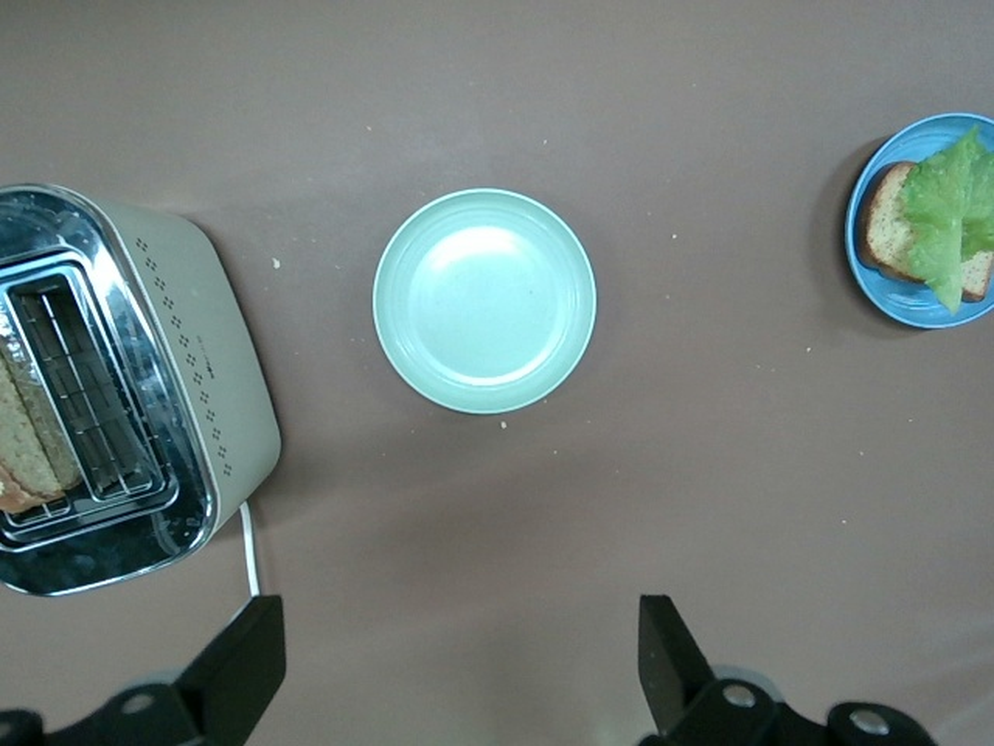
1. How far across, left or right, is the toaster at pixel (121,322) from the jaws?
8.6 in to the left.
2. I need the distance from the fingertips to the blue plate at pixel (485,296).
16.1 in.
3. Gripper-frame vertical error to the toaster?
3.1 in up.
